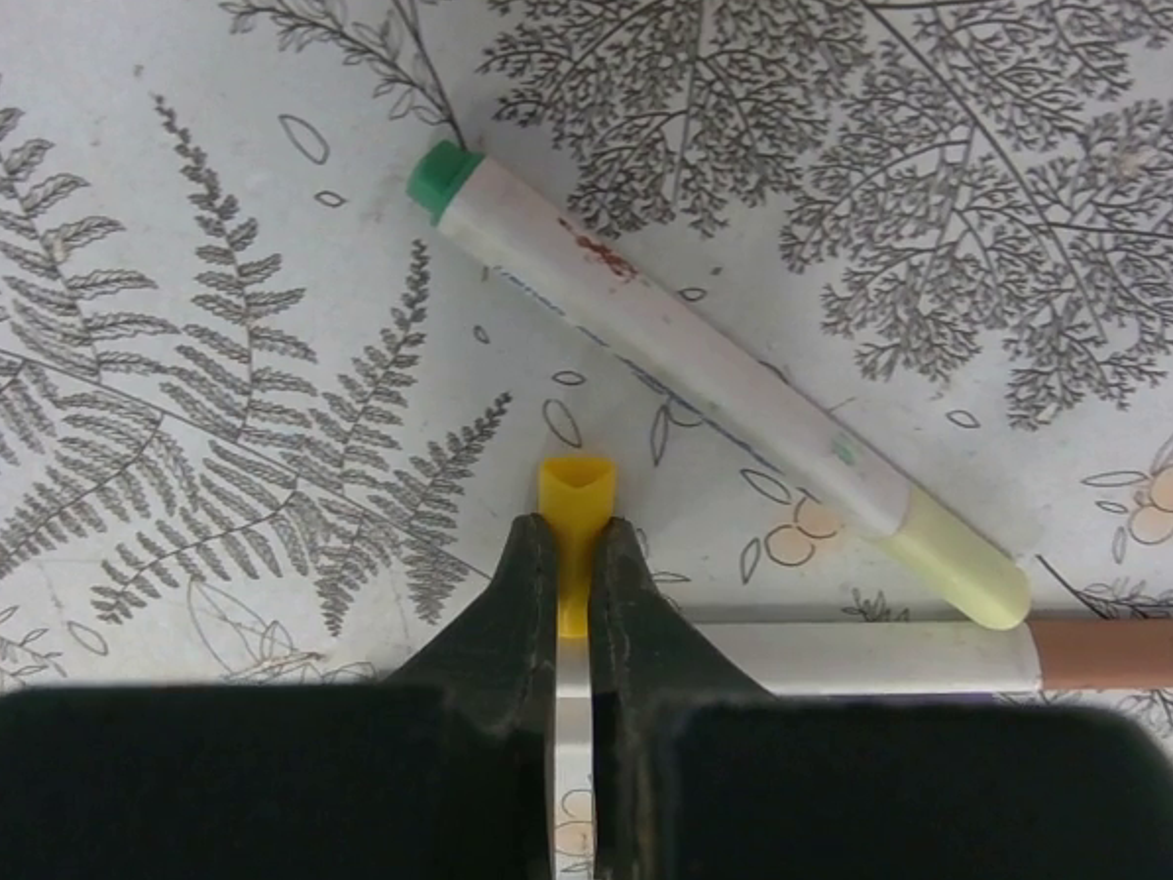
If pixels are streamed from the bottom row upward, does the yellow cap @ (578, 476) arrive before the green-ended pen @ (498, 219)?
yes
If the photo were rotated 90 degrees clockwise, which would be further right: the yellow cap @ (578, 476) or the green-ended pen @ (498, 219)?
the green-ended pen
